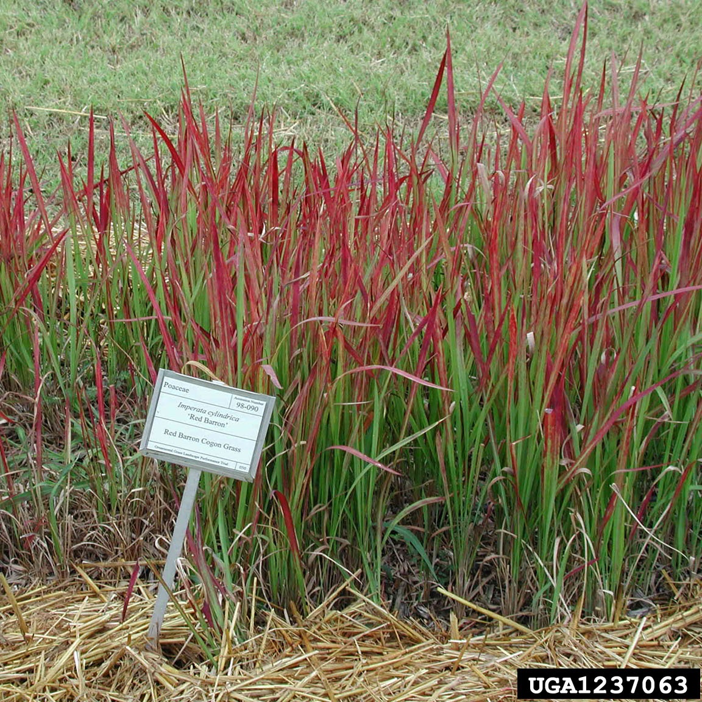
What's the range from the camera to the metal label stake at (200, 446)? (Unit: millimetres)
1382
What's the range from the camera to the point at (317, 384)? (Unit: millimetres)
1429
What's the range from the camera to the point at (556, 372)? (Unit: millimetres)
1401
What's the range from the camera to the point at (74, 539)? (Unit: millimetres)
1628
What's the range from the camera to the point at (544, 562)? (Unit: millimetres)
1497
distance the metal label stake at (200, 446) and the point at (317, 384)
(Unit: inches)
6.2
